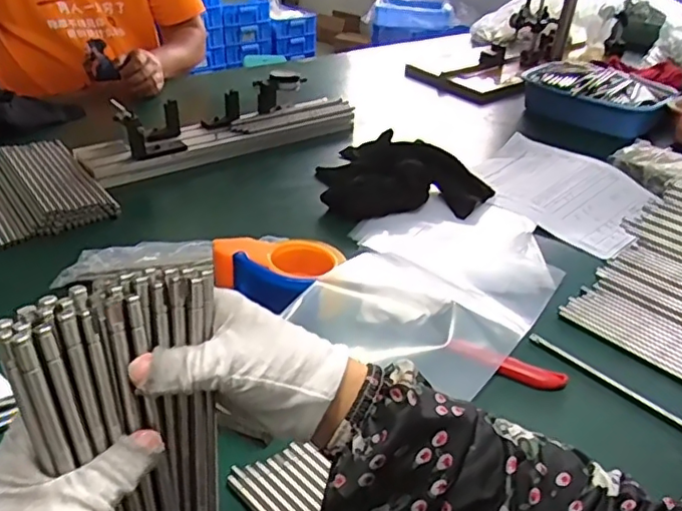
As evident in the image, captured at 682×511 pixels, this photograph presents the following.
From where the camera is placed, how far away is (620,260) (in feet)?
2.364

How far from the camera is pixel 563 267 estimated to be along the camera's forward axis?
0.733 metres

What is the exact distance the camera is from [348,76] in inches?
58.54

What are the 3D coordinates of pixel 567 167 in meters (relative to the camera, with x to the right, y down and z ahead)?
(0.355, -0.138, 0.913)

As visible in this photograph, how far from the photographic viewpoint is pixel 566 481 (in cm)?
30.8

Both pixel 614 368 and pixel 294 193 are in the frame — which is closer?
pixel 614 368

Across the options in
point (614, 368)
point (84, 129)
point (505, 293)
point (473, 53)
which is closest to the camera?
point (614, 368)

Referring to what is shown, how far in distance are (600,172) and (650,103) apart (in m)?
0.275

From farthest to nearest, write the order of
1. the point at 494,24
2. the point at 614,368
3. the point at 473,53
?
the point at 494,24 → the point at 473,53 → the point at 614,368

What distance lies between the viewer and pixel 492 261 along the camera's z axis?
2.408 feet

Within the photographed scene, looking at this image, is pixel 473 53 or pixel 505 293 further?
pixel 473 53

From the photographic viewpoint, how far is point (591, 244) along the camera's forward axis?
0.776 metres

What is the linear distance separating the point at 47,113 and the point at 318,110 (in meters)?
0.474

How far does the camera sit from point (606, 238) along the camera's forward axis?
31.03 inches

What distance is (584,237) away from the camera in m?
0.793

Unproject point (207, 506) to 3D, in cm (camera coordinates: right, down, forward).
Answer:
(-7.6, 14.4, 34.5)

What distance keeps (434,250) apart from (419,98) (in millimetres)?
706

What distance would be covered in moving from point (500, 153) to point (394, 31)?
1993 mm

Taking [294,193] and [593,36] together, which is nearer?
[294,193]

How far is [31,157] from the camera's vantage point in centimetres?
87.6

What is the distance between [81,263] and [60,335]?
446 mm

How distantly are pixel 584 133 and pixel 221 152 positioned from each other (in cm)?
67.5

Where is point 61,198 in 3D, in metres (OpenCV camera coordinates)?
(-0.364, -0.074, 0.784)
